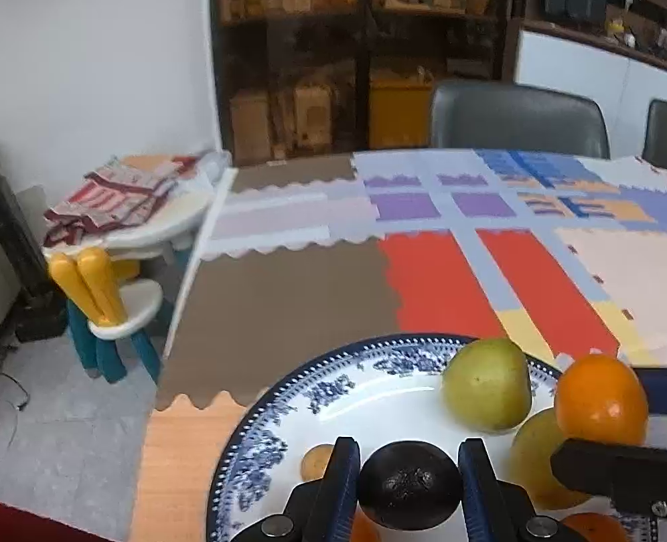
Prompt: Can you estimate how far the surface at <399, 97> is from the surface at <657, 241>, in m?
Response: 0.921 meters

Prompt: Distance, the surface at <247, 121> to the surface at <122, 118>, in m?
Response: 0.581 meters

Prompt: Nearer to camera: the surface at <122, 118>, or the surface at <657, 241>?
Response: The surface at <657, 241>

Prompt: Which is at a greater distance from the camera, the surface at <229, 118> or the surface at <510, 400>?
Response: The surface at <229, 118>

